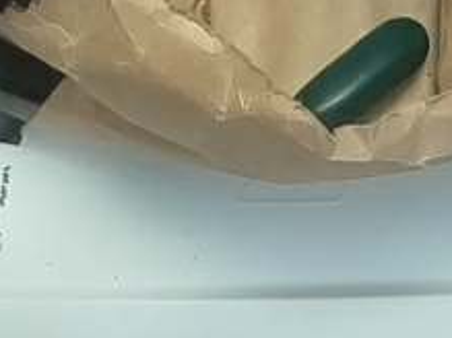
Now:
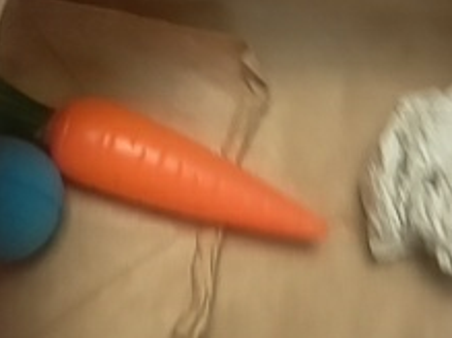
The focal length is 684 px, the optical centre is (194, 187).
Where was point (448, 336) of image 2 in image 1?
out of view
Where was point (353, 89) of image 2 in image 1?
out of view
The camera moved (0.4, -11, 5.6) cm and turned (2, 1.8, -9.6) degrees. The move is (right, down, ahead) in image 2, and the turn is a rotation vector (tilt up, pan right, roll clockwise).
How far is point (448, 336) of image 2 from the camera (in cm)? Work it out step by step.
Match in image 1: out of view, so can't triangulate
Depth ≈ 23.9 cm
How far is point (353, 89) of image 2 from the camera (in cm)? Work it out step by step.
Match in image 1: out of view, so can't triangulate
Depth ≈ 24.7 cm
